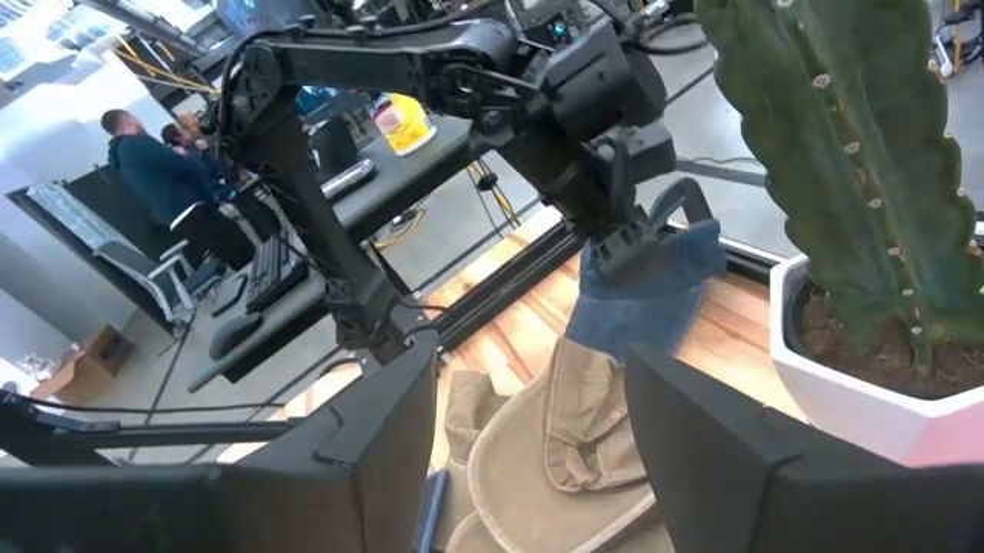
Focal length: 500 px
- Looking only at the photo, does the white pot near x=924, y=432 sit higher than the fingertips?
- No
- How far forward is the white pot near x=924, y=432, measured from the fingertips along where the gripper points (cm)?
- 9.6 centimetres
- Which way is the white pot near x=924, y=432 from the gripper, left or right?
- Right
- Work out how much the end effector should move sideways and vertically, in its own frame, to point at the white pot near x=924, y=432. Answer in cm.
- Right: 19.3 centimetres, then down: 9.1 centimetres
